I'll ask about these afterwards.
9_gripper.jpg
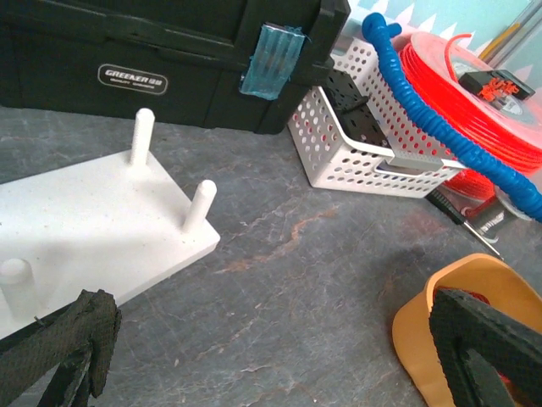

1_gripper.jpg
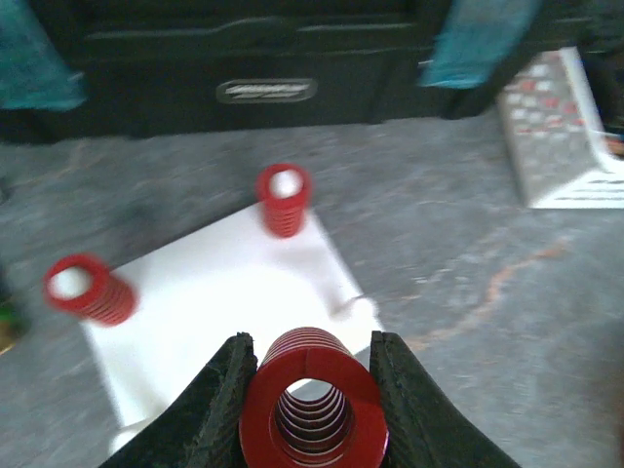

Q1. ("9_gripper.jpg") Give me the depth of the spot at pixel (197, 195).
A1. Around 0.241 m.

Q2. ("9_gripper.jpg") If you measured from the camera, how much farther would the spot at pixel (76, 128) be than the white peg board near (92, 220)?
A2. 0.068 m farther.

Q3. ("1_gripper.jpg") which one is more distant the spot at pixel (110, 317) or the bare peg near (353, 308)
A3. The farther one is the bare peg near (353, 308).

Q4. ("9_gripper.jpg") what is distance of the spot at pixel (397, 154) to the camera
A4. 0.356 m or so.

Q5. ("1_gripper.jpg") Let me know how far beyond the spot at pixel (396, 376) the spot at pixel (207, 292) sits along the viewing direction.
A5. The spot at pixel (207, 292) is farther by 0.172 m.

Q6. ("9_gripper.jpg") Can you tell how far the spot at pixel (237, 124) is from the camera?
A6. That's 0.402 m.

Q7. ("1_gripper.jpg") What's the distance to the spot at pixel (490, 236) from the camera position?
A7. That's 0.292 m.

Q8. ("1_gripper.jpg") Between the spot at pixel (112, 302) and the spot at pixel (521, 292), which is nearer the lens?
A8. That would be the spot at pixel (112, 302).

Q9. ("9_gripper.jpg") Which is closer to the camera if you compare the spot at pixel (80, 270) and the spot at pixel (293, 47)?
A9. Should be the spot at pixel (80, 270).

